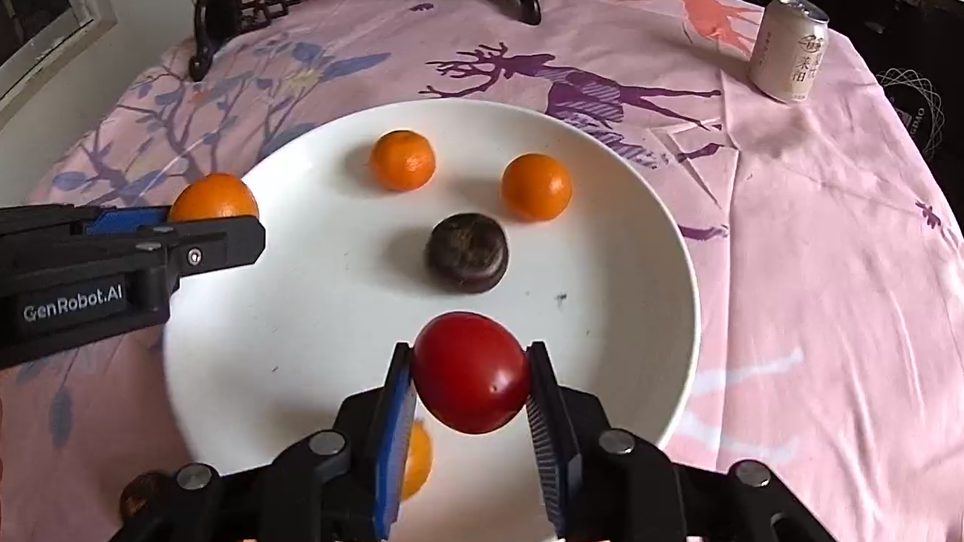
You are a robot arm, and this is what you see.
As the crow flies, the dark wrinkled fruit at pixel [469, 247] to the drink can at pixel [791, 42] is 323 mm.
In reality, the tomato at pixel [469, 364] is 31 mm wide.
The estimated width of the dark wrinkled fruit at pixel [469, 247] is 39 mm.
The distance from the camera to the drink can comes out to 286 mm.
Looking at the tomato at pixel [469, 364] and the white plate, the one further back is the white plate.
Along the camera's viewing axis, the dark wrinkled fruit at pixel [469, 247] is 213 mm out.
